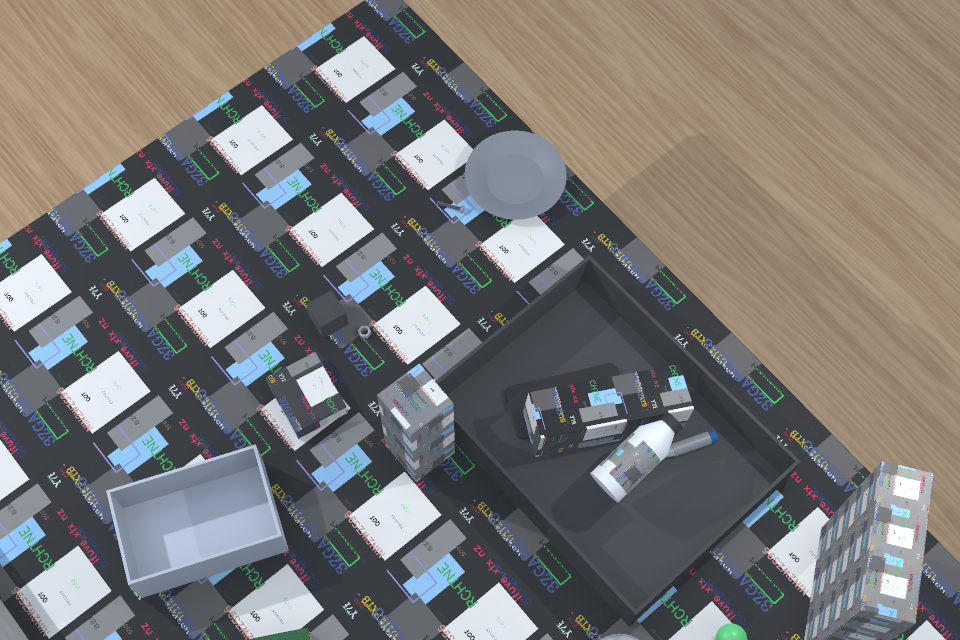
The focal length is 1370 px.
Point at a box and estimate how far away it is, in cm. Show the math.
Location: (604, 409)
Endpoints: (527, 425), (688, 393)
Apparent size = sqrt((688 - 527)**2 + (425 - 393)**2) = 164 px
Physical size ~ 21.8 cm
Distance from the camera = focal length * physical size / apparent size = 1370 * 21.8 / 164 = 182.1 cm
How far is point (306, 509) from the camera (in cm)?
183.3
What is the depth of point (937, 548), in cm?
181.9
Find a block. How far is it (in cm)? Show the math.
Location: (327, 314)
Endpoints: (318, 297), (336, 330)
Apparent size = sqrt((336 - 318)**2 + (330 - 297)**2) = 38 px
Physical size ~ 5.3 cm
Distance from the camera = focal length * physical size / apparent size = 1370 * 5.3 / 38 = 191.1 cm
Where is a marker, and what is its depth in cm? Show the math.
Location: (693, 443)
Endpoints: (669, 451), (716, 435)
Apparent size = sqrt((716 - 669)**2 + (451 - 435)**2) = 50 px
Physical size ~ 6.9 cm
Distance from the camera = focal length * physical size / apparent size = 1370 * 6.9 / 50 = 189.1 cm
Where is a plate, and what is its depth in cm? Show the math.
Location: (515, 175)
Endpoints: (465, 175), (566, 175)
Apparent size = 566 - 465 = 101 px
Physical size ~ 14.9 cm
Distance from the camera = focal length * physical size / apparent size = 1370 * 14.9 / 101 = 202.1 cm
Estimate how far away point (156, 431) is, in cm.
187.5
